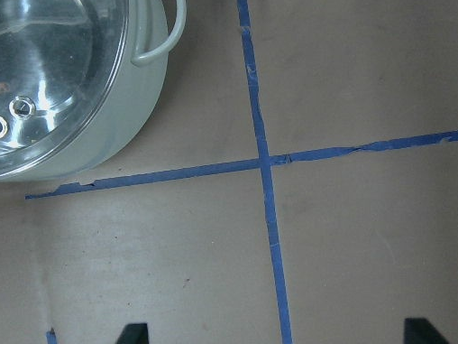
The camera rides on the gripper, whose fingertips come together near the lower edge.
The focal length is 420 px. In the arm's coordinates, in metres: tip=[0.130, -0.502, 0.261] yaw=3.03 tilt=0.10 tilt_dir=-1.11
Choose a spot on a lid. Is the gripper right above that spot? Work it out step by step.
Lid: pixel (39, 26)
Going straight down, the gripper lands at: (270, 233)
Gap right in the image ≈ -0.197 m
Gap up in the image ≈ 0.191 m
Image right, in the arm's axes = (cos(yaw), sin(yaw)) = (cos(3.03), sin(3.03)) = (-0.994, 0.111)
Image up, in the arm's axes = (-sin(yaw), cos(yaw)) = (-0.111, -0.994)
Move = gap right · image right + gap up · image up = -0.197 · (-0.994, 0.111) + 0.191 · (-0.111, -0.994) = (0.175, -0.212) m
Goal = tip + move = (0.130, -0.502) + (0.175, -0.212) = (0.305, -0.714) m
Distance to move = √(0.175² + (-0.212)²) = 0.275 m
Lined up (within 0.02 m)? 0.275 ≥ 0.02, so no
